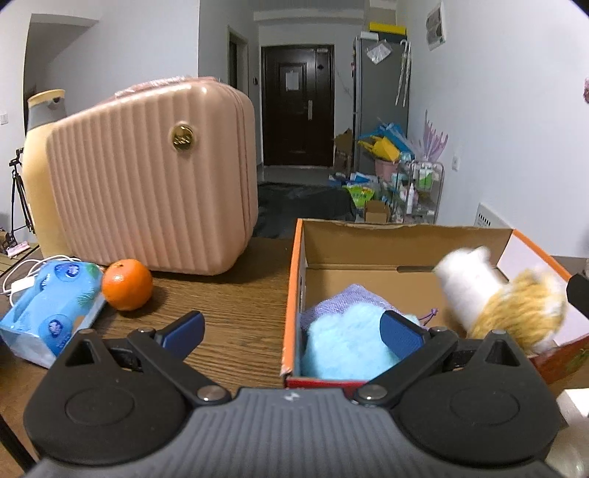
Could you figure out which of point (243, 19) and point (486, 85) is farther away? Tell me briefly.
Point (243, 19) is farther.
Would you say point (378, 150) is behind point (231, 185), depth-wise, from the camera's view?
yes
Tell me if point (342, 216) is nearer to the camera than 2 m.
yes
